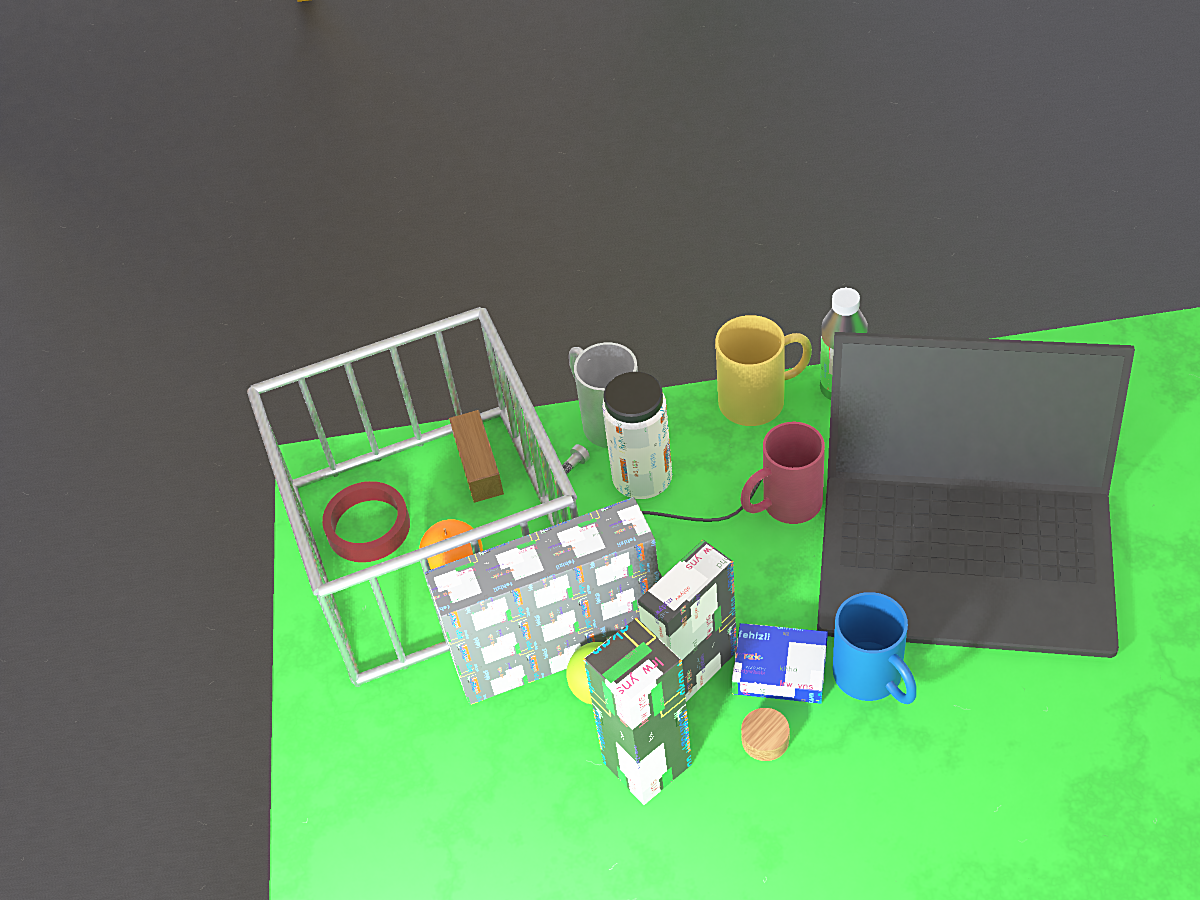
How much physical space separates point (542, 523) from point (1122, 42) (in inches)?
86.08

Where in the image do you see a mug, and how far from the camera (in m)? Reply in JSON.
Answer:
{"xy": [787, 484], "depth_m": 1.668}

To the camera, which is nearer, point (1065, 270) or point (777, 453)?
point (777, 453)

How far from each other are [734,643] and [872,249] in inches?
61.99

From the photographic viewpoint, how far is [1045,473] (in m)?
1.69

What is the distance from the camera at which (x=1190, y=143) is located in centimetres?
312.1

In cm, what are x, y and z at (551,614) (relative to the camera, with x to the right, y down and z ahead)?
(-4.8, 16.3, 154.8)

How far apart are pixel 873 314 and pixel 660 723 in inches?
63.81

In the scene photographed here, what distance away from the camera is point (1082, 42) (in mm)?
3342

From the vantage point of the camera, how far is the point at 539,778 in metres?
1.56

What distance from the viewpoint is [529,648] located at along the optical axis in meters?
1.58

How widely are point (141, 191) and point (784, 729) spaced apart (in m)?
2.27

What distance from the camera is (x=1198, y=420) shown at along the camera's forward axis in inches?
69.32

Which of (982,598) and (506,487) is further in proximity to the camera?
(506,487)

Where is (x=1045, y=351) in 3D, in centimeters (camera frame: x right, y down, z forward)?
(45.8, -10.1, 160.7)

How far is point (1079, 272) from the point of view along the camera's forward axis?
2.93 meters

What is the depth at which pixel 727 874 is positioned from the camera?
148.1 cm
